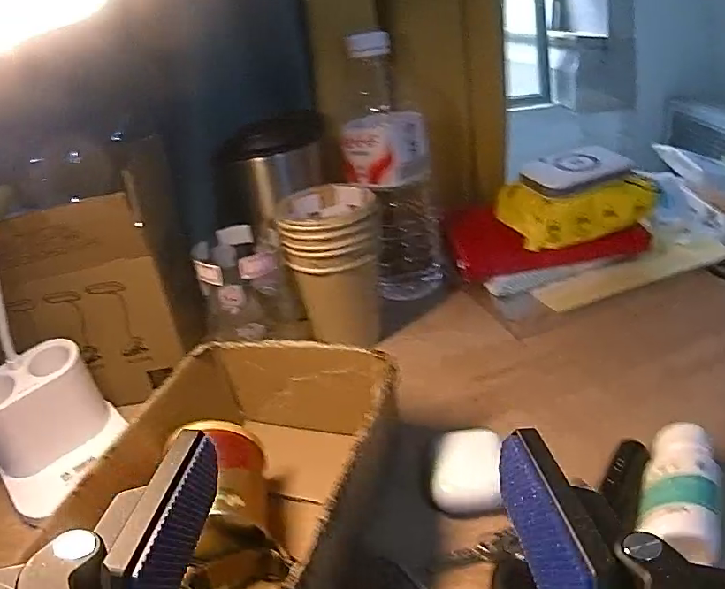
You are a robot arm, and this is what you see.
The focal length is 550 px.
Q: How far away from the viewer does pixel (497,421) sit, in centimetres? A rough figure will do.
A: About 34 cm.
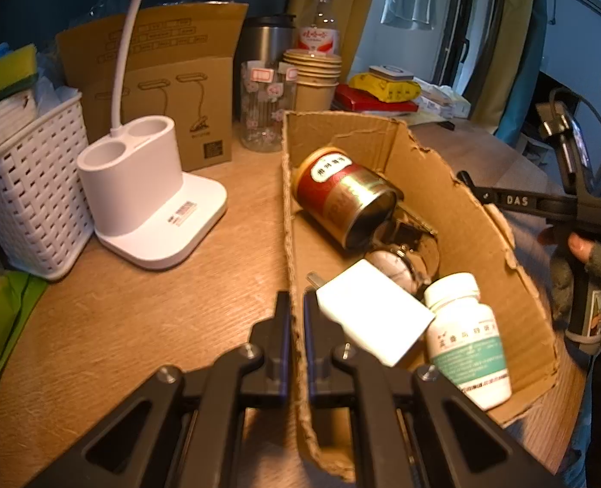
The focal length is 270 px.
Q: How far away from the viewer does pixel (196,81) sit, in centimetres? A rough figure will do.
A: About 19 cm.
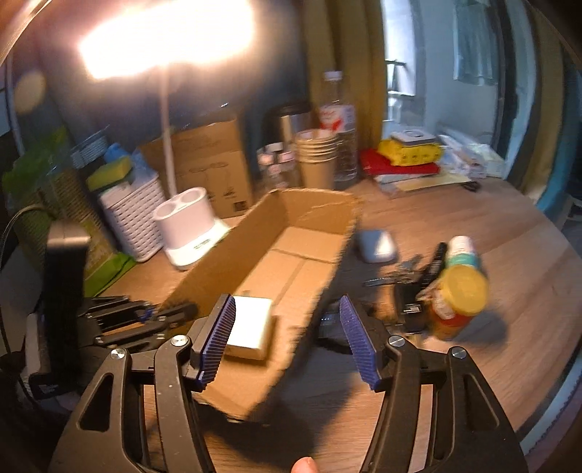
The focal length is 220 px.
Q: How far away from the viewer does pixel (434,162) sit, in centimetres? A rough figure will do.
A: About 40 cm.
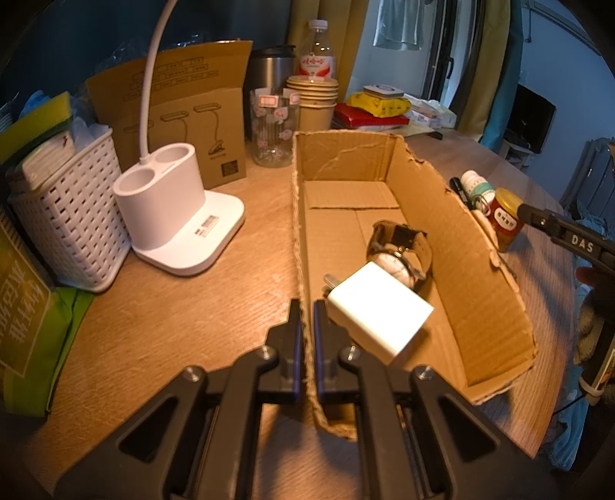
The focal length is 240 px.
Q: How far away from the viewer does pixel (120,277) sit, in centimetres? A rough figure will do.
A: About 17 cm.
